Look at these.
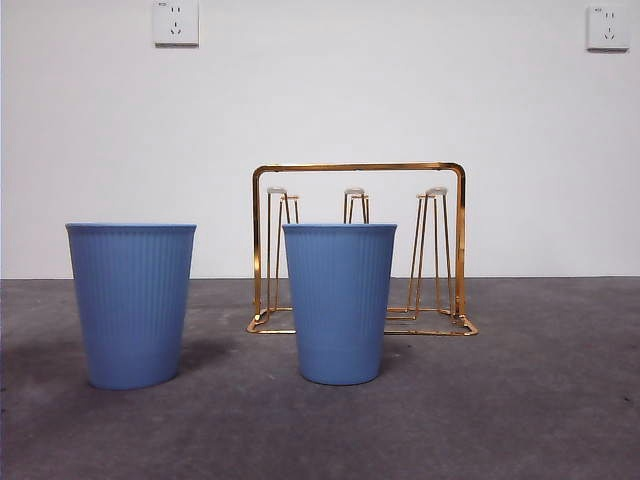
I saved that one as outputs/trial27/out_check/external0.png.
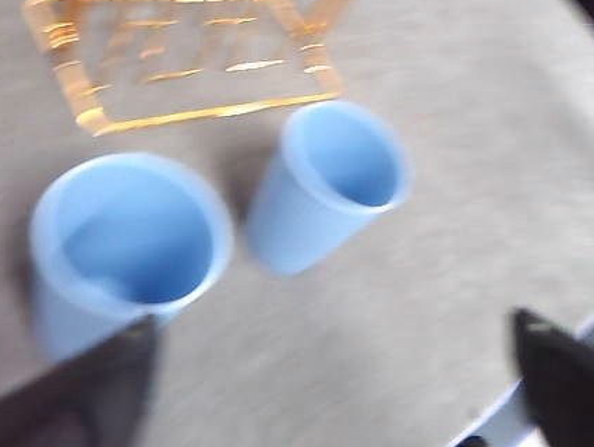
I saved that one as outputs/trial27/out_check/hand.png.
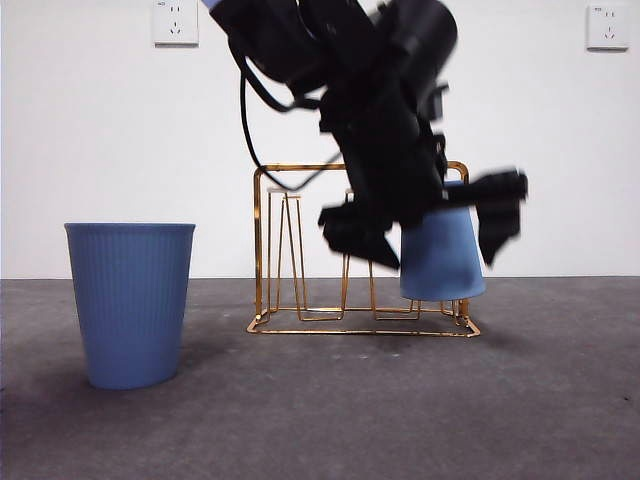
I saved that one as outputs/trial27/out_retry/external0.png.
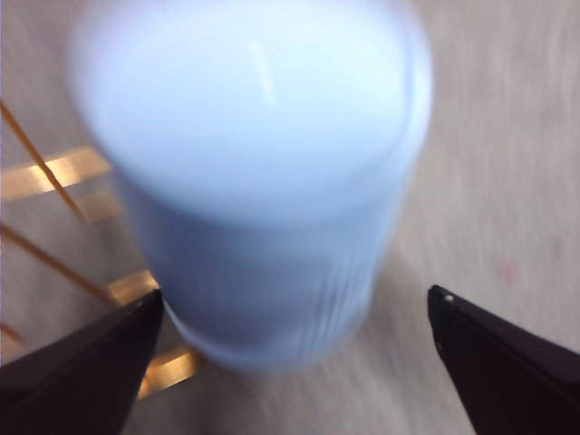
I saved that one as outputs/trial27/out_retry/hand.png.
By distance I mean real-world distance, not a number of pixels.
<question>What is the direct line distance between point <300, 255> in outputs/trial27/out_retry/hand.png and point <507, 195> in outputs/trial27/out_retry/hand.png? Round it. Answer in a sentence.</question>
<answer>The distance from point <300, 255> in outputs/trial27/out_retry/hand.png to point <507, 195> in outputs/trial27/out_retry/hand.png is 6 inches.</answer>
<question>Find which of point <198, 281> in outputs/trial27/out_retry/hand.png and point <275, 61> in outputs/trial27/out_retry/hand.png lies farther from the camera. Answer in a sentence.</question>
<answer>Of point <198, 281> in outputs/trial27/out_retry/hand.png and point <275, 61> in outputs/trial27/out_retry/hand.png, the camera is farther from point <275, 61> in outputs/trial27/out_retry/hand.png.</answer>
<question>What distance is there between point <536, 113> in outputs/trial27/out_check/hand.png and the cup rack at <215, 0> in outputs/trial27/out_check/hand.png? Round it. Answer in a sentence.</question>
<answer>Point <536, 113> in outputs/trial27/out_check/hand.png and the cup rack at <215, 0> in outputs/trial27/out_check/hand.png are 15 inches apart.</answer>
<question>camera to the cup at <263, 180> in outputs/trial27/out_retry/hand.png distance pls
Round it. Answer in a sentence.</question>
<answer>The range from the camera to the cup at <263, 180> in outputs/trial27/out_retry/hand.png is 9 inches.</answer>
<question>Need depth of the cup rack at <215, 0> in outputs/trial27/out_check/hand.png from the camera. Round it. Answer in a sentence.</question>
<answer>From where the picture was taken, the cup rack at <215, 0> in outputs/trial27/out_check/hand.png is about 22 inches away.</answer>
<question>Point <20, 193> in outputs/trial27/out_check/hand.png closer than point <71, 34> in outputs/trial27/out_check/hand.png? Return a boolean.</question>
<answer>True</answer>
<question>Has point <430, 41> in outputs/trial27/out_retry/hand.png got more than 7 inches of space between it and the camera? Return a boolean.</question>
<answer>True</answer>
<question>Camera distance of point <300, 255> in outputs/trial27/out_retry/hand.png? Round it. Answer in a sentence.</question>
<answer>The estimated depth of point <300, 255> in outputs/trial27/out_retry/hand.png from the camera is 8 inches.</answer>
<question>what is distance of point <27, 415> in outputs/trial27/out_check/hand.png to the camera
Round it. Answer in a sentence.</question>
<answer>The estimated depth of point <27, 415> in outputs/trial27/out_check/hand.png from the camera is 4 inches.</answer>
